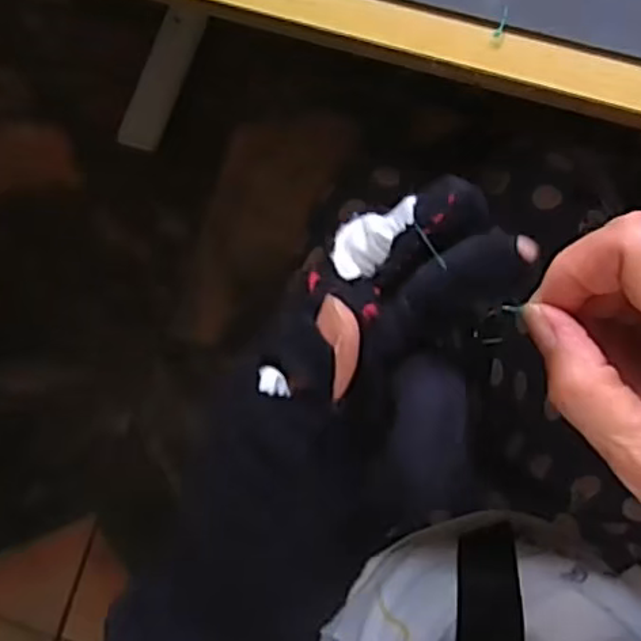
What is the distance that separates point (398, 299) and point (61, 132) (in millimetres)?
992

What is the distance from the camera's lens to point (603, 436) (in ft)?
0.782

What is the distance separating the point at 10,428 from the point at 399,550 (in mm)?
787

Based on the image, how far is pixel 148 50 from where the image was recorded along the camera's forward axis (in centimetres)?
108.5

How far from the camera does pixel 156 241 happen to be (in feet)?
3.666

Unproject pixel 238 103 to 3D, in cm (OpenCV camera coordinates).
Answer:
(-11.0, -30.5, 108.1)

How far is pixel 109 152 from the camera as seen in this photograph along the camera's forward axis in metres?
1.111

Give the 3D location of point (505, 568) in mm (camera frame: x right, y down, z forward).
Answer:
(99, 127, 421)

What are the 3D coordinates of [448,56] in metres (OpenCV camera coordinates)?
(0.042, -0.087, 0.243)

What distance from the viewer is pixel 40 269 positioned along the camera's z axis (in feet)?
3.676

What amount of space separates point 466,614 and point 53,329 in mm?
854

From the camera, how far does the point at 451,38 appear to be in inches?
9.52

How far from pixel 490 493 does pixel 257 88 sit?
2.393 ft

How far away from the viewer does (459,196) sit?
0.797ft

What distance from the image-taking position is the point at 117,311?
1.118m

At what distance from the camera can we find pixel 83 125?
1.125 meters
